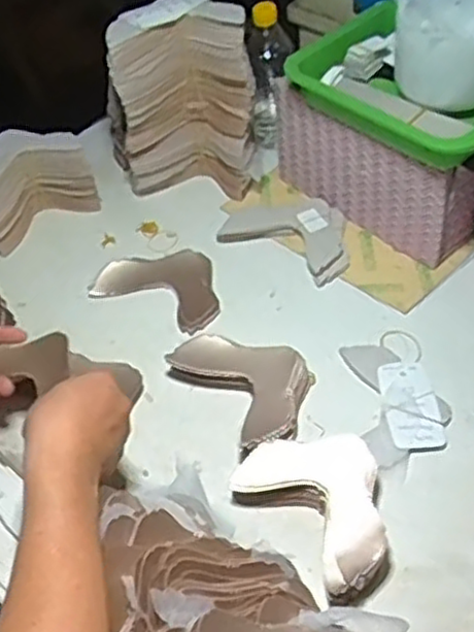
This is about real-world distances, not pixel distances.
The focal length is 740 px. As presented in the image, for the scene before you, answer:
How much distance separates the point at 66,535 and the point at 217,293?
46.3cm

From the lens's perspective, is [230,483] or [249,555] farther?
[230,483]

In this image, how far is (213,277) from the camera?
2.993 feet

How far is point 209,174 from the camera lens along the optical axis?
3.400ft

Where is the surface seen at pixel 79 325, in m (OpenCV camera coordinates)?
(-0.185, 0.011, 0.872)

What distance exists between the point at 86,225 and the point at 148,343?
248 mm

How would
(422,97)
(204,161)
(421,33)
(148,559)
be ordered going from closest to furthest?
1. (148,559)
2. (421,33)
3. (422,97)
4. (204,161)

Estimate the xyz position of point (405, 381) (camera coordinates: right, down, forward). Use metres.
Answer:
(0.175, 0.069, 0.772)

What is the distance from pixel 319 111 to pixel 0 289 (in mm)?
440

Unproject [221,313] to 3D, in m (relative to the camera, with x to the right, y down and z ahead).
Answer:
(-0.019, -0.002, 0.894)

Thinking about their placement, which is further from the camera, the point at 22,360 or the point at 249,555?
the point at 22,360

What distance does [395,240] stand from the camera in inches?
36.34

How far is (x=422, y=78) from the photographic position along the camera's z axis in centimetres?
82.2

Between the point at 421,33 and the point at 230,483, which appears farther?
the point at 421,33

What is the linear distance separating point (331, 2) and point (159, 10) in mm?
263

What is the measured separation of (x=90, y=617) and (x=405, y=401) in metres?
0.420

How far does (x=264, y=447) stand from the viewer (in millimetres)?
688

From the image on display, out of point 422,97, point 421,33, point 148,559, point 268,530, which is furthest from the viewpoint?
point 422,97

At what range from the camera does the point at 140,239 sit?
3.201ft

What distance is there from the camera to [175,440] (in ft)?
2.432

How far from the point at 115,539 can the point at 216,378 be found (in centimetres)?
23.5

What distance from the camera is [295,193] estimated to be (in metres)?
1.004

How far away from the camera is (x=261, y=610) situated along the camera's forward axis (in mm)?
572
